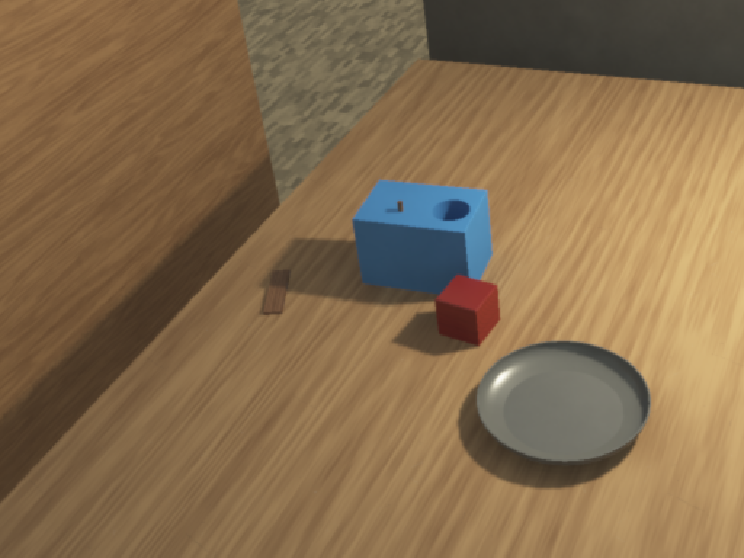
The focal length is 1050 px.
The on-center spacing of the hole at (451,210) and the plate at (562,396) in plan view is 21.6 cm.
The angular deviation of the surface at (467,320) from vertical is 0 degrees.
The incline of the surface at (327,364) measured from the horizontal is 0 degrees.
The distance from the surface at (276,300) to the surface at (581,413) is 33.2 cm.
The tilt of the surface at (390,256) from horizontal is 90 degrees.
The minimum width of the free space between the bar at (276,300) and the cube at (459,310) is 16.1 cm.
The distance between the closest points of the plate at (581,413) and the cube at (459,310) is 4.1 cm.
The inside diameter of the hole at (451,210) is 3.7 cm.
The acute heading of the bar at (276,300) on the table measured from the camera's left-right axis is 87 degrees.
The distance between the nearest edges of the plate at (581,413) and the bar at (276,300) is 23.1 cm.
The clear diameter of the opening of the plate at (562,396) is 13.8 cm.
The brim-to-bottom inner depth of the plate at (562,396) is 1.6 cm.
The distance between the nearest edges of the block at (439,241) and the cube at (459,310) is 1.7 cm.
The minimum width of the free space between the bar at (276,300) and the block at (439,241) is 7.7 cm.
